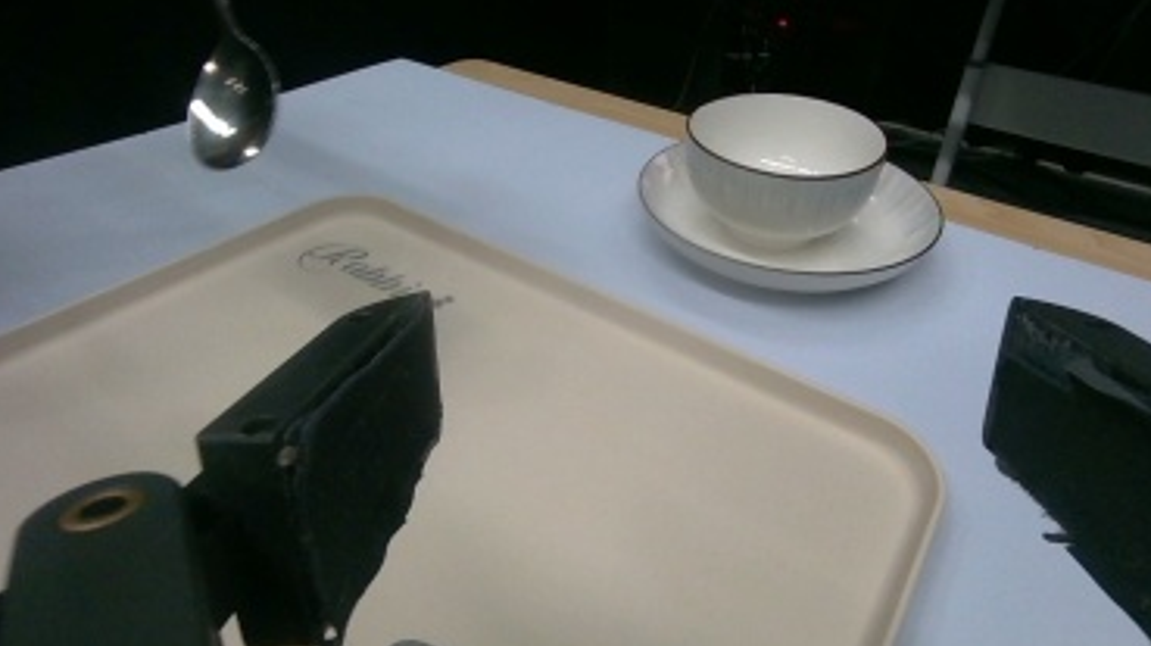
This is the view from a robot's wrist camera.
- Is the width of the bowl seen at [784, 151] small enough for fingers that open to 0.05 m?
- nope
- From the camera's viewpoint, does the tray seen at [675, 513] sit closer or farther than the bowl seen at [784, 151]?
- closer
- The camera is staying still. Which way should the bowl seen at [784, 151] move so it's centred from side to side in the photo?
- left
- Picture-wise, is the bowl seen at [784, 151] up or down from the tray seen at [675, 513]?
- up
